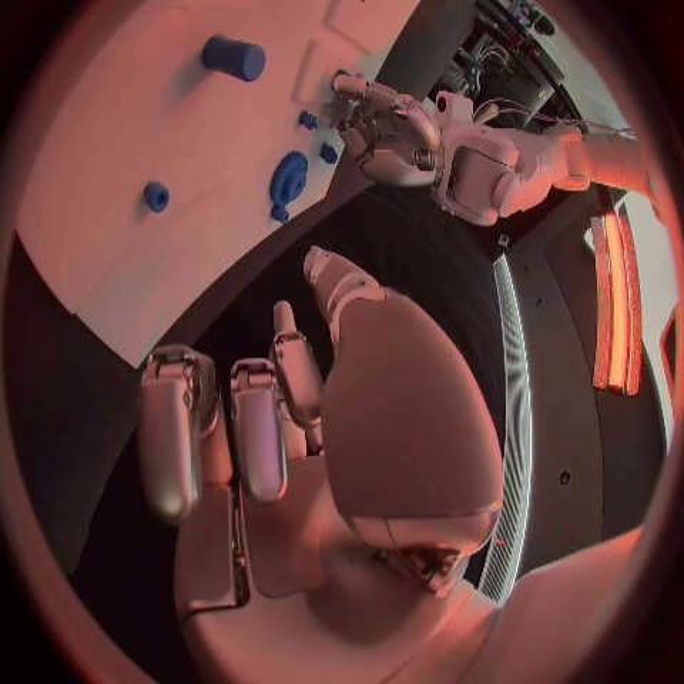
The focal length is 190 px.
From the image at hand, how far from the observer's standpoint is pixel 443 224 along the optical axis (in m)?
1.472

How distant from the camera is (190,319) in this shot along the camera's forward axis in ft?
0.693

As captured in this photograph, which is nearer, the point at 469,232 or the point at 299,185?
the point at 299,185

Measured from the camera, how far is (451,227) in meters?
1.521

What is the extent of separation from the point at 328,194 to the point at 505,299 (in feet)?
6.615

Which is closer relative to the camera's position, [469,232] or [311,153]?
[311,153]

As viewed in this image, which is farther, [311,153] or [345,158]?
[345,158]

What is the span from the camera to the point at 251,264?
0.284 metres

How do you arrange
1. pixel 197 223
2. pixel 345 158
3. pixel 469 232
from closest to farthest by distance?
1. pixel 197 223
2. pixel 345 158
3. pixel 469 232

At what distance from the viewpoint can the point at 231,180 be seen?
0.136m

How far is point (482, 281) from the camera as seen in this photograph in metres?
1.415

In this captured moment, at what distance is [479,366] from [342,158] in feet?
3.877

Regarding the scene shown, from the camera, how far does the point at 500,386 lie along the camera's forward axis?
40.63 inches

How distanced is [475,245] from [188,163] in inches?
92.86

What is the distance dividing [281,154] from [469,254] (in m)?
1.926

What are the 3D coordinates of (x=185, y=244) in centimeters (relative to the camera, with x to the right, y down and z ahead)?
(-13.5, -7.0, 13.2)

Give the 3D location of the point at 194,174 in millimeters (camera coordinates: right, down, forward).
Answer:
(-104, -98, 96)

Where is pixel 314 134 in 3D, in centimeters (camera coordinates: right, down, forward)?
(-2.9, -21.1, 18.9)

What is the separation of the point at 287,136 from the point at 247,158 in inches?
2.17

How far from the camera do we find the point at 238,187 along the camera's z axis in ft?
0.495

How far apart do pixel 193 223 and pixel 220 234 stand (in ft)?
0.147

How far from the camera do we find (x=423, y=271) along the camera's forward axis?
1.072m

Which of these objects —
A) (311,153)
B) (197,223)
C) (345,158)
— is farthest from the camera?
(345,158)
